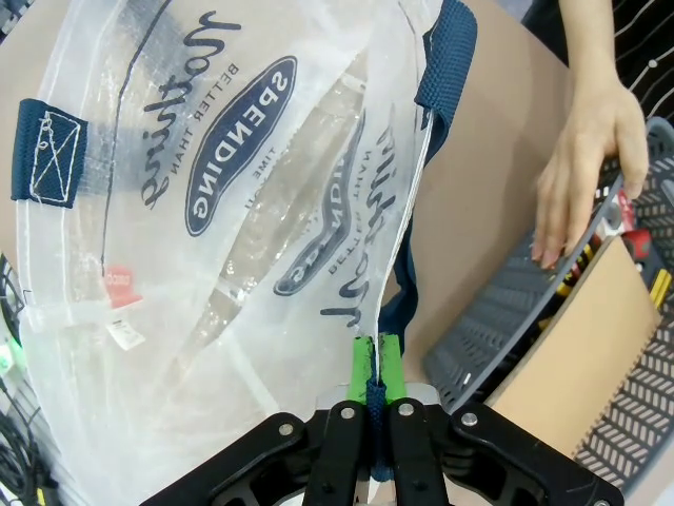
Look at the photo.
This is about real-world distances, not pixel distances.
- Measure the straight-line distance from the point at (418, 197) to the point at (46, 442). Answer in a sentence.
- The vector from the point at (418, 197) to the point at (46, 442) has a length of 72.1 cm.
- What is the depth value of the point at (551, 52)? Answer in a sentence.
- The picture puts the point at (551, 52) at a depth of 33.9 cm.
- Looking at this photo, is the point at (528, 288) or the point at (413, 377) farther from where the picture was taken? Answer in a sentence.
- Given the point at (528, 288) and the point at (413, 377), the farther one from the lens is the point at (413, 377).
